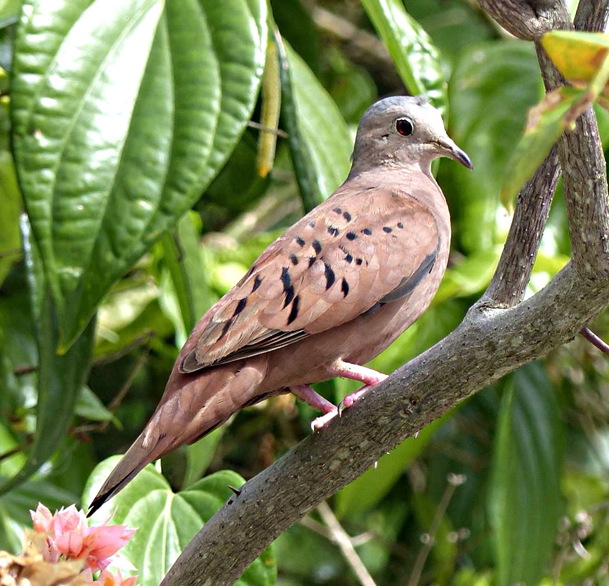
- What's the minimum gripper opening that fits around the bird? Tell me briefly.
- The real-world width of the bird is close to 5.4 cm.
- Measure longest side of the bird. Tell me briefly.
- The longest visible dimension of the bird is 16.3 cm.
